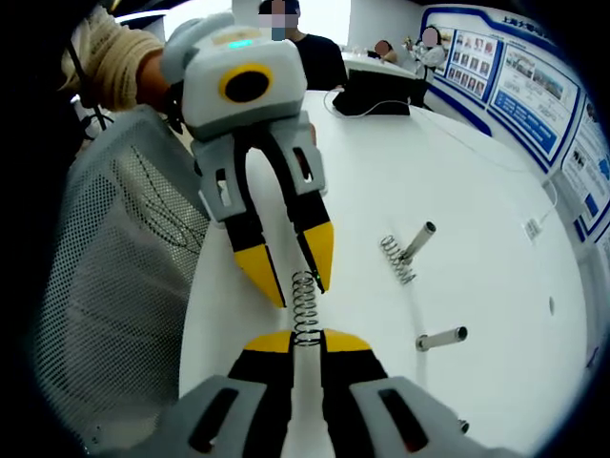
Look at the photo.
(1) How much is the distance from the point at (430, 329) to the point at (390, 134)? [centimeters] Roughly is fine.
Solution: 37 cm
(2) distance from camera to the point at (313, 114)? [centimeters] Roughly is fine.
Solution: 39 cm
(3) the point at (223, 138) further from lens than the point at (430, 329)
(yes/no)
Solution: no
